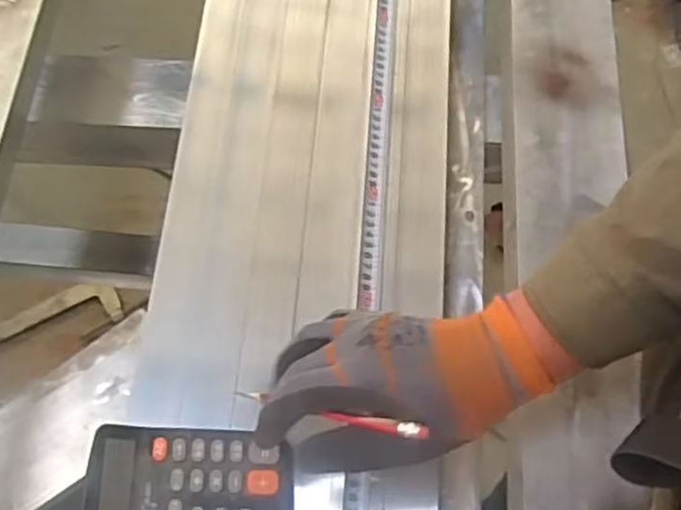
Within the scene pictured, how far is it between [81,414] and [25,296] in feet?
1.02

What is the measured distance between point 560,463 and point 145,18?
145.1 centimetres

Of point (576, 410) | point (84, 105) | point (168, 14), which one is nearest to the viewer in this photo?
point (576, 410)

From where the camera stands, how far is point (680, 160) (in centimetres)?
42.6

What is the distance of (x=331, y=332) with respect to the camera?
1.589 ft

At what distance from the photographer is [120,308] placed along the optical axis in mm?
1381

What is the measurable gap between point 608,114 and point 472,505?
0.38m

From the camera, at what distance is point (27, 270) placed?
939 mm

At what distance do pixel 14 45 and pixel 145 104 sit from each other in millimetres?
212

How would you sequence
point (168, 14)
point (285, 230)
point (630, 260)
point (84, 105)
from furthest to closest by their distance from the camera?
point (168, 14) > point (84, 105) > point (285, 230) > point (630, 260)

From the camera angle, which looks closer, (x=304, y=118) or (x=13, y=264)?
(x=304, y=118)

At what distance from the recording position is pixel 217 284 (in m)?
0.63

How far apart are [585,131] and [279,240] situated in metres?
0.29

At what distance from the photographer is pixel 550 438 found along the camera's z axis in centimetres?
56.5

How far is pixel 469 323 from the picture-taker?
464mm

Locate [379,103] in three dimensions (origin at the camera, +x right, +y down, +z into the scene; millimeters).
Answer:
(35, -140, 682)

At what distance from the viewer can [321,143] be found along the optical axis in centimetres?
68.8

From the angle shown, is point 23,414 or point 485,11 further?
point 23,414

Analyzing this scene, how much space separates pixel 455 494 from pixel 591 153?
331 millimetres

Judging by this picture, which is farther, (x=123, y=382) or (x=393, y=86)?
(x=123, y=382)

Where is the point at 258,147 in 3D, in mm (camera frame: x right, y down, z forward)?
(-75, -98, 664)

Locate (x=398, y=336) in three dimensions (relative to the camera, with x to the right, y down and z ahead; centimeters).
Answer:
(3.6, 5.1, 45.4)

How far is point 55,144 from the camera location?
88.3 centimetres
